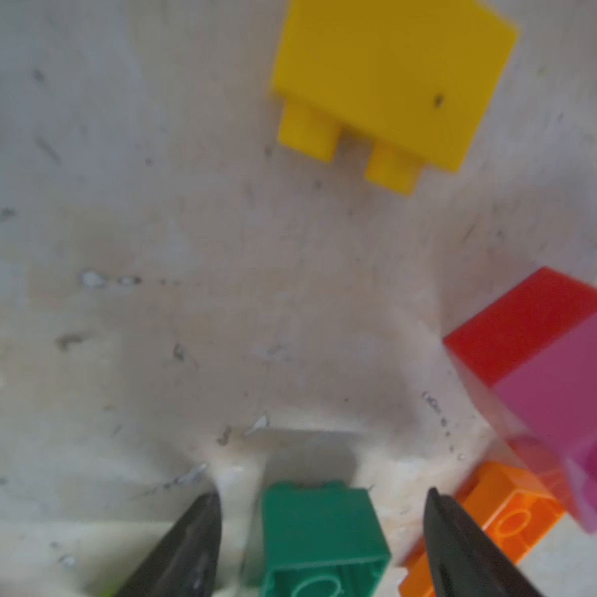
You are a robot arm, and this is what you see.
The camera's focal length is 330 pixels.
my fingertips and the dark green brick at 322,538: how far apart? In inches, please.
Estimated at 0.5 inches.
